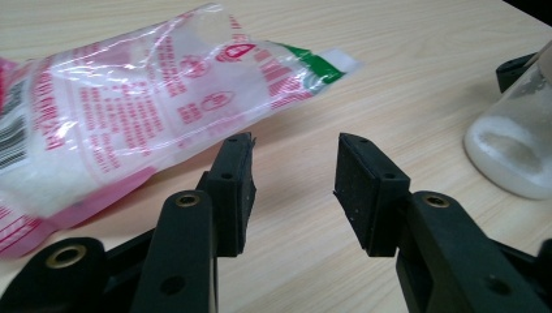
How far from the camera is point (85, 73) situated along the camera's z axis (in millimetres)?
160

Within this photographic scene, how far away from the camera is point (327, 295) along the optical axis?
15.4 centimetres

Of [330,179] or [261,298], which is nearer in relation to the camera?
[261,298]

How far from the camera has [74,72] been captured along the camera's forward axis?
15.9cm

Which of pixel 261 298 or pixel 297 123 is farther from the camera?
pixel 297 123

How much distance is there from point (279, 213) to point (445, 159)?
5.86 inches

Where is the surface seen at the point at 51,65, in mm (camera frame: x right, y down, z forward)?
(-127, -51, 159)

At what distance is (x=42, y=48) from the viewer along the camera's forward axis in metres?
0.24

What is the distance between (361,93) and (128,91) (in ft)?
0.64

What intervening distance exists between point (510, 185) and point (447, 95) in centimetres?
10.9

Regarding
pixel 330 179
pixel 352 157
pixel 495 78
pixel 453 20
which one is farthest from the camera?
pixel 453 20

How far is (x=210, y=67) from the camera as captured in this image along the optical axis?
0.19 m

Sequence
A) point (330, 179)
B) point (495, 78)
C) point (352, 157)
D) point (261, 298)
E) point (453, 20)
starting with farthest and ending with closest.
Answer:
point (453, 20), point (495, 78), point (330, 179), point (261, 298), point (352, 157)

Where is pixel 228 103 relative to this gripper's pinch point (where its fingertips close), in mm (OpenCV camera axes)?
(-36, -37, 45)

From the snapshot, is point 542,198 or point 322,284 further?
point 542,198

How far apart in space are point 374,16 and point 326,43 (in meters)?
0.11

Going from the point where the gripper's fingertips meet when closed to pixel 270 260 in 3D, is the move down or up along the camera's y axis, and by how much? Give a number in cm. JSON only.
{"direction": "down", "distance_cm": 5.1}

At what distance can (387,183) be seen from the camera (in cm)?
7.7

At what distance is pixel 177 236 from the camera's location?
6.1 cm

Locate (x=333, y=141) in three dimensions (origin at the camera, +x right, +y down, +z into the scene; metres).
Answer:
(0.045, -0.012, 0.223)

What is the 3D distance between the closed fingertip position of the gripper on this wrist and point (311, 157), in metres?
0.10

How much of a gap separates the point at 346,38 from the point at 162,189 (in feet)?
0.86

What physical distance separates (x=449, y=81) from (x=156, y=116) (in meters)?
0.30

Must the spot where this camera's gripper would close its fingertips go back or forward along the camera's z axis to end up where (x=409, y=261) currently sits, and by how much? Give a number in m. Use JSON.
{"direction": "back", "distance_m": 0.041}

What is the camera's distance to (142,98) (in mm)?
167

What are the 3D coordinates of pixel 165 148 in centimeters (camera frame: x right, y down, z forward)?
(-5.6, -0.4, 14.4)

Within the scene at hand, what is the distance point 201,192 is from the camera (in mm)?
77
